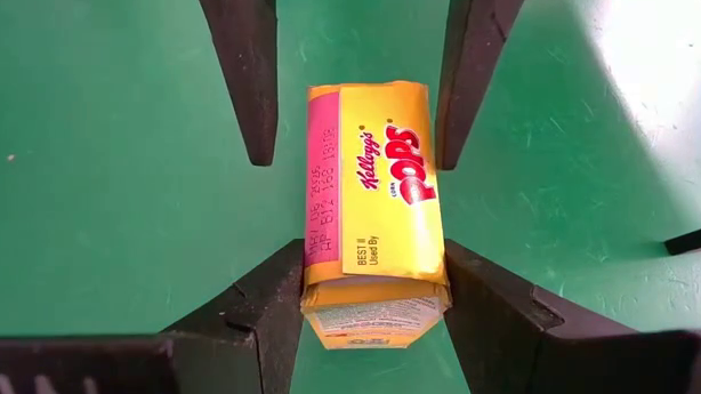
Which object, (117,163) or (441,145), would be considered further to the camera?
(117,163)

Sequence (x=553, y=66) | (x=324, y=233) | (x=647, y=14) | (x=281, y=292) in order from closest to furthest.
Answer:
(x=281, y=292)
(x=324, y=233)
(x=553, y=66)
(x=647, y=14)

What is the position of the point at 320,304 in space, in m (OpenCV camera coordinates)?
(-0.008, 0.027, 0.093)

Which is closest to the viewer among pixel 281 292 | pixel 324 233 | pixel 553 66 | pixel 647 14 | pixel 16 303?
pixel 281 292

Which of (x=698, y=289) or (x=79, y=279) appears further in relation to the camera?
(x=698, y=289)

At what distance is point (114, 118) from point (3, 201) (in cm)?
8.5

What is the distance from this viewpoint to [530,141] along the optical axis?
0.29m

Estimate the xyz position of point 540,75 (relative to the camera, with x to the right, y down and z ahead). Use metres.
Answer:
(0.163, -0.104, 0.320)

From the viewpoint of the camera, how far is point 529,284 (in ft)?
0.25

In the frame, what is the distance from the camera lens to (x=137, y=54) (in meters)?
0.29

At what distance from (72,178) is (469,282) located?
267mm

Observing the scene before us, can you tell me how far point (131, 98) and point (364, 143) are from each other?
0.24 metres

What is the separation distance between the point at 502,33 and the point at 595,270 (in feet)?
0.73

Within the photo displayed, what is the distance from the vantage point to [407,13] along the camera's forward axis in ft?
1.10

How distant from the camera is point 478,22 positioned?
9.5cm

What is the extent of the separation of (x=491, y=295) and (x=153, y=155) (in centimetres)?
24.8

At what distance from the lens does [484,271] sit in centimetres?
8.3

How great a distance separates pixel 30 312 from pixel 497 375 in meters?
0.26

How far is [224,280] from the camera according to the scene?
227 mm

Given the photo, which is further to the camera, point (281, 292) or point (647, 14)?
point (647, 14)

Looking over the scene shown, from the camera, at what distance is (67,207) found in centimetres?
23.5

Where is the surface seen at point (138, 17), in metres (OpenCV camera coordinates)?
(-0.176, -0.149, 0.303)

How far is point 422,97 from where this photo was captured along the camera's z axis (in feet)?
0.39
